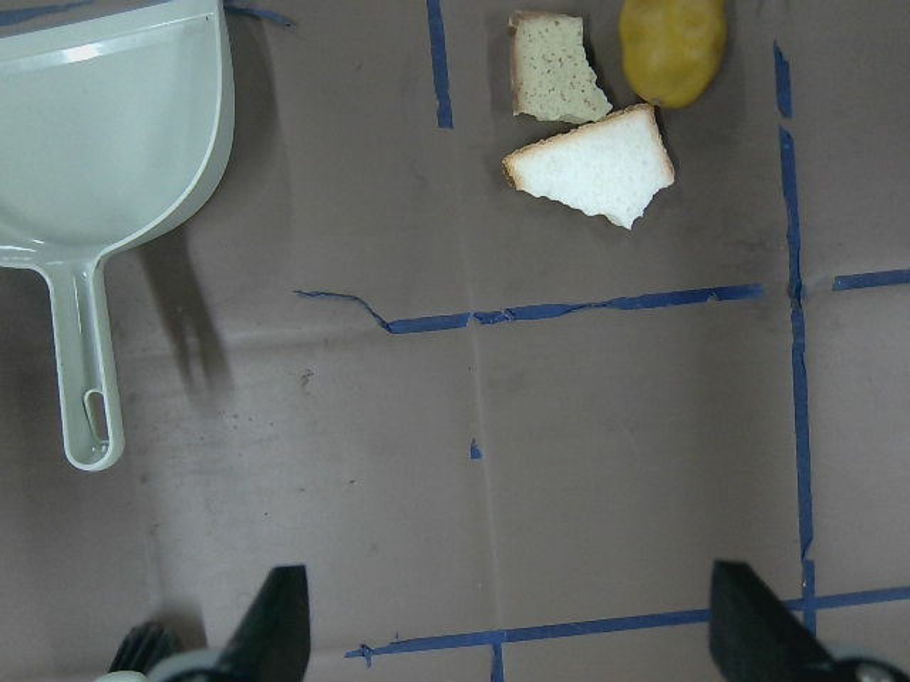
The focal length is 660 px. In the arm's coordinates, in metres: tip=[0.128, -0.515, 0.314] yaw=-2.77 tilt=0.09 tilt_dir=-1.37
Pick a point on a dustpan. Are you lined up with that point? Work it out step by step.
Dustpan: pixel (118, 100)
Where the gripper would land: (470, 409)
Error right in the picture: about -0.237 m
Error up in the picture: about 0.220 m
Picture right, in the arm's axes = (cos(yaw), sin(yaw)) = (cos(-2.77), sin(-2.77)) = (-0.932, -0.363)
Picture up, in the arm's axes = (-sin(yaw), cos(yaw)) = (0.363, -0.932)
Move = error right * picture right + error up * picture up = -0.237 * (-0.932, -0.363) + 0.220 * (0.363, -0.932) = (0.301, -0.119) m
Target = tip + move = (0.128, -0.515) + (0.301, -0.119) = (0.429, -0.634) m
Length of the move = sqrt(0.301^2 + (-0.119)^2) = 0.324 m
Lined up (within 0.02 m)? 0.324 >= 0.02, so no
